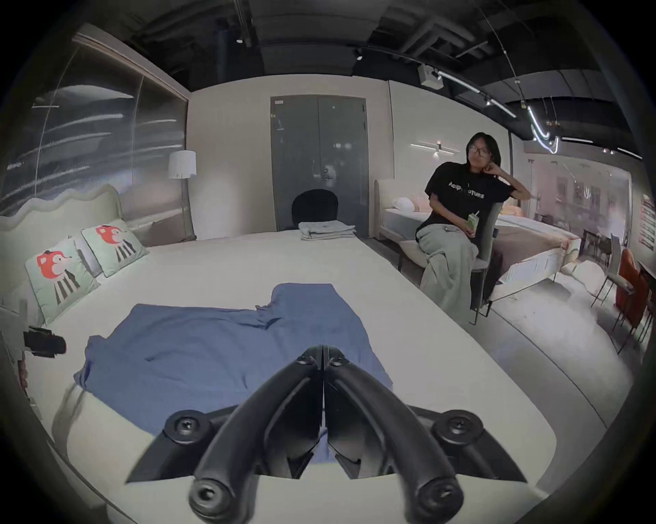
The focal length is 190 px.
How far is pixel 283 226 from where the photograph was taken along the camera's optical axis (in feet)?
9.43

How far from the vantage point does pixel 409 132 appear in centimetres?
258.3

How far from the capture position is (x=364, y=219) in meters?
3.05

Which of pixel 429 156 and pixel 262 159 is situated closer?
pixel 262 159

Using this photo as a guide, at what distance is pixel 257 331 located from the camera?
357 millimetres

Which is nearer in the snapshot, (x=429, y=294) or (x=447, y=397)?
(x=447, y=397)

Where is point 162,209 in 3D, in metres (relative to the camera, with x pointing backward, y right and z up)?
(-1.792, -2.070, 0.668)

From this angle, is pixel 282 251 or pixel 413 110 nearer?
pixel 282 251

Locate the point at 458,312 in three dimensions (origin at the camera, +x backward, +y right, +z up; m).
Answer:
(-0.665, 0.534, -0.202)

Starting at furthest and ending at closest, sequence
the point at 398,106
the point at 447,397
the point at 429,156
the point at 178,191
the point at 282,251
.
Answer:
the point at 429,156, the point at 398,106, the point at 178,191, the point at 282,251, the point at 447,397

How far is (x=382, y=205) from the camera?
8.984ft

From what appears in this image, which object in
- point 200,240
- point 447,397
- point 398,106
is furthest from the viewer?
point 398,106

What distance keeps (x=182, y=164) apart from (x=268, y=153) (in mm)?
1240

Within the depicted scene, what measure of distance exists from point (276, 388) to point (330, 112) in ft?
10.70

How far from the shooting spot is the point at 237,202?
2.60 meters

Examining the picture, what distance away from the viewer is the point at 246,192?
257.9cm

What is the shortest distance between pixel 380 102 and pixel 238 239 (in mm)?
3097

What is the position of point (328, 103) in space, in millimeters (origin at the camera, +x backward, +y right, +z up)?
(-2294, 13, 2417)

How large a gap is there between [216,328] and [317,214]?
66.56 inches

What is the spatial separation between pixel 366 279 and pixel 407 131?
3.23 metres

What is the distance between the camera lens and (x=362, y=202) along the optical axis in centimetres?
294.5

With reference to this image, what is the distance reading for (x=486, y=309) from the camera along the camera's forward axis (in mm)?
1159

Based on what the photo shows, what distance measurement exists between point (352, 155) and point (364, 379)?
122.19 inches
